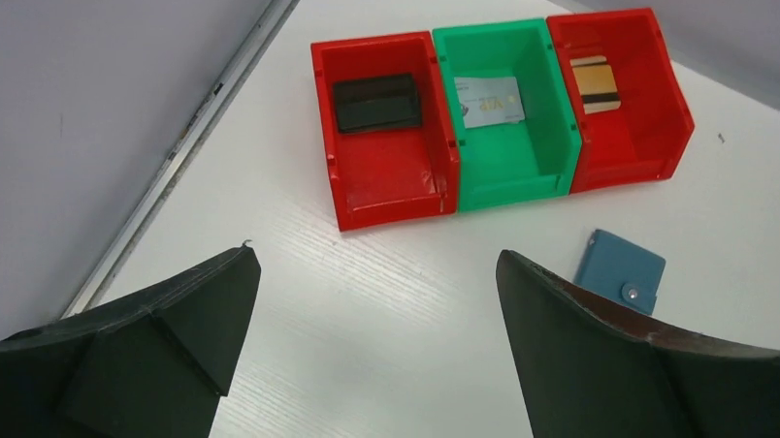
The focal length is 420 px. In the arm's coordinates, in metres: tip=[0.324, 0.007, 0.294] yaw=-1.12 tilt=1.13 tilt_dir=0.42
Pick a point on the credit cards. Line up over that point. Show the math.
Credit cards: pixel (489, 101)
Spot straight below the gripper: (369, 294)
Error right in the picture ≈ 0.134 m
Error up in the picture ≈ 0.219 m
Picture right, in the arm's axes = (cos(yaw), sin(yaw)) = (cos(-1.12), sin(-1.12)) = (0.436, -0.900)
Picture up, in the arm's axes = (-sin(yaw), cos(yaw)) = (0.900, 0.436)
Move = error right · picture right + error up · picture up = 0.134 · (0.436, -0.900) + 0.219 · (0.900, 0.436) = (0.256, -0.025) m
Target = tip + move = (0.324, 0.007) + (0.256, -0.025) = (0.580, -0.018) m
Distance to move = √(0.256² + (-0.025)²) = 0.257 m
Lined up to begin with (within 0.02 m)? 0.257 ≥ 0.02, so no
